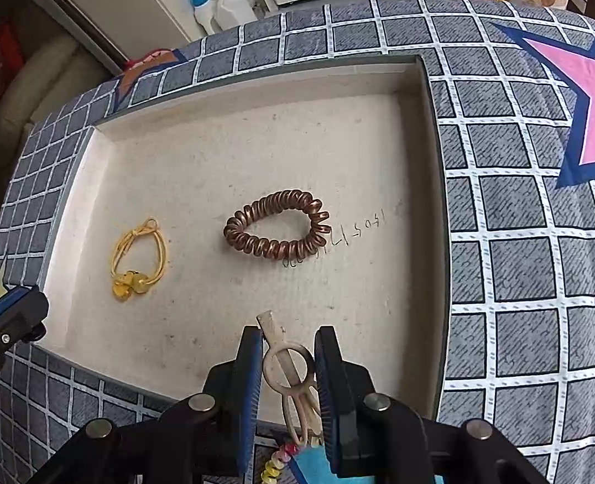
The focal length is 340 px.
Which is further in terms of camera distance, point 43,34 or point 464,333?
point 43,34

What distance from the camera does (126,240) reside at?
0.23 m

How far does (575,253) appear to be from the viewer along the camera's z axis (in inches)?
5.69

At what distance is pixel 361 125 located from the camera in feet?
0.69

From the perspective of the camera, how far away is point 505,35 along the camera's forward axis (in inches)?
7.91

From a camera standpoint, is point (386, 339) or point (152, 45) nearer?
point (386, 339)

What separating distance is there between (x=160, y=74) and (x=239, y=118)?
0.14 m

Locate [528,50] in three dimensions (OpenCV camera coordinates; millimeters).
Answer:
(185, -154, 192)

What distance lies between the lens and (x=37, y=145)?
38.0cm

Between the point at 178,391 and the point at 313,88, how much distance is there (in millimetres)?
220

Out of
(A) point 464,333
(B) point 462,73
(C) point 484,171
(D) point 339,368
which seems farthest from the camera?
(B) point 462,73

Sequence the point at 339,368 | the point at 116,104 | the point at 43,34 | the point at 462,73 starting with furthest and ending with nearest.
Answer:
the point at 43,34, the point at 116,104, the point at 462,73, the point at 339,368

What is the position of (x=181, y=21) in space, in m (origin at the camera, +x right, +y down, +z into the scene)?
(-0.398, -0.776, 0.960)

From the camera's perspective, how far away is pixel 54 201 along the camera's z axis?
31.1 cm

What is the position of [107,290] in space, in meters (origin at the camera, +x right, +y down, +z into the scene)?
(-0.149, 0.037, 0.235)

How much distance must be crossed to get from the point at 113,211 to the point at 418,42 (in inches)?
11.33

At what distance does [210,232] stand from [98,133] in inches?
6.96

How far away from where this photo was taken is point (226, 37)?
0.29 metres

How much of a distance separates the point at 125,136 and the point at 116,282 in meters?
0.15

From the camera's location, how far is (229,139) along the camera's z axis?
0.24 meters

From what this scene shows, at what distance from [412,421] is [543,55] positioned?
282mm

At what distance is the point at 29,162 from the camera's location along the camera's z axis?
14.66 inches

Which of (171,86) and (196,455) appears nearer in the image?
(196,455)
